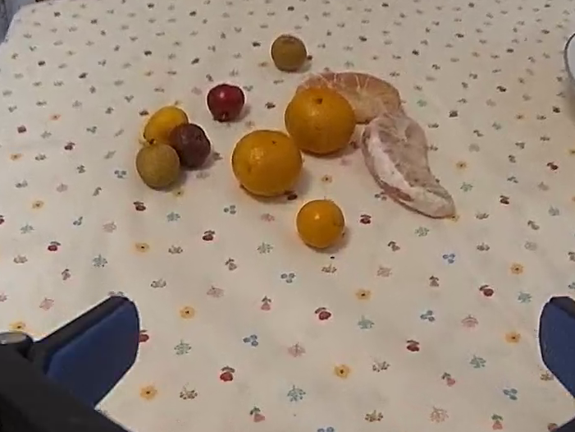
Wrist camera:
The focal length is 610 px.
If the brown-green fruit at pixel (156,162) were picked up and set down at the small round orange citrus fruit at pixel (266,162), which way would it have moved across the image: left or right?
right
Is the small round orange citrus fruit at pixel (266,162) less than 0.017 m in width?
no
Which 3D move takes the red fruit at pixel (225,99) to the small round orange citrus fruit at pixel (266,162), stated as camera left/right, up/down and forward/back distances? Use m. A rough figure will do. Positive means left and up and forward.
-0.03, -0.04, -0.06
